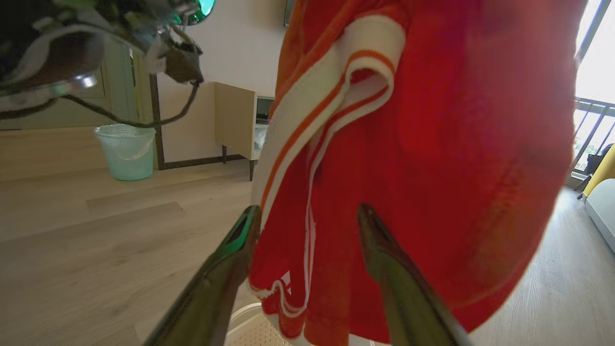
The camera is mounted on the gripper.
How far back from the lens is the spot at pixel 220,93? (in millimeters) 1374 mm
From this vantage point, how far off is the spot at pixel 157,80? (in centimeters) 127.2 cm
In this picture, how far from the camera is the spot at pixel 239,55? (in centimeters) 140.8 cm
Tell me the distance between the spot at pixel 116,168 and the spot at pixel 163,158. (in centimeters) 22.9 cm
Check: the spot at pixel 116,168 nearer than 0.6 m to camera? No
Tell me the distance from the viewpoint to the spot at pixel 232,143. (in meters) 1.401 m
